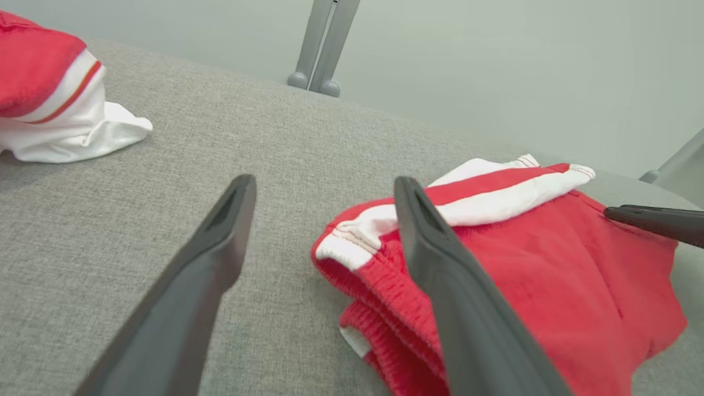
(1) Depth to the point at column 91, row 81, please. Give it in mm.
Solution: 171
(2) Given the point at column 676, row 109 and the grey metal stand at column 332, row 10, return the one closer to the camera.
Solution: grey metal stand at column 332, row 10
(3) Which one is farther, camera-wise: the point at column 609, row 182 or the point at column 338, row 240?
Solution: point at column 609, row 182
(4) Is the point at column 70, row 225 located more distant from the camera compared to the point at column 449, row 136? (yes/no)
Solution: no
(5) Please give distance of the point at column 338, row 240 from the grey metal stand at column 332, row 10. Give it in mm.
Solution: 558
